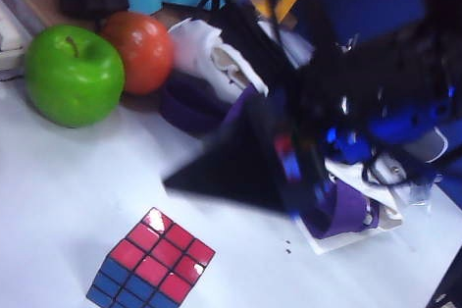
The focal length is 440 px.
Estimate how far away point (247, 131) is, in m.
0.225
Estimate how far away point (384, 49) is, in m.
0.216
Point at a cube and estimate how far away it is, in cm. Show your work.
Location: (145, 278)
Edges: (114, 247), (185, 298)
Apparent span = √((185 - 114)² + (298 - 247)²) = 87 px
Physical span ≈ 5.4 cm
Depth = focal length · physical span / apparent span = 440 · 5.4 / 87 = 27.3 cm
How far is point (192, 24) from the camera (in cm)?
46.0
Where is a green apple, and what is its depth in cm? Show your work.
Location: (74, 70)
Edges: (74, 26), (74, 127)
Apparent span = 127 - 26 = 101 px
Physical span ≈ 8.1 cm
Depth = focal length · physical span / apparent span = 440 · 8.1 / 101 = 35.3 cm
